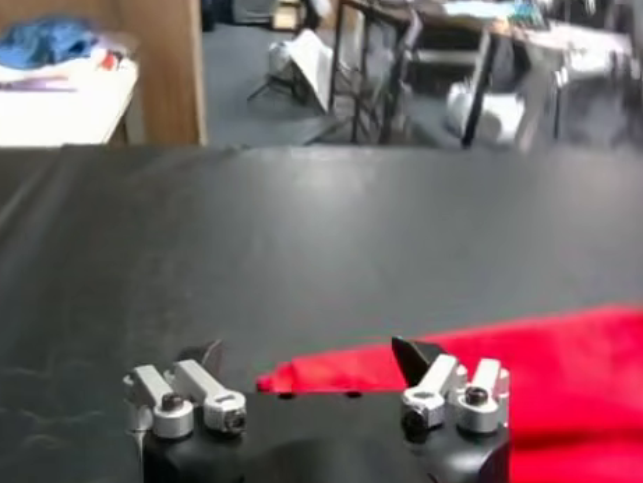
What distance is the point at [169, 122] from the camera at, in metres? approximately 1.057 metres
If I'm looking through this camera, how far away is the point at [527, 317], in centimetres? approximately 37.7 centimetres
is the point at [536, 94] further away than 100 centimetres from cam yes
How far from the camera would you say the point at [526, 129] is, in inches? approximately 71.4 inches
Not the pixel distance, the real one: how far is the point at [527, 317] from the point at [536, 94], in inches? approximately 64.4 inches
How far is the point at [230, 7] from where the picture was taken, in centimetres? approximately 552.6 centimetres
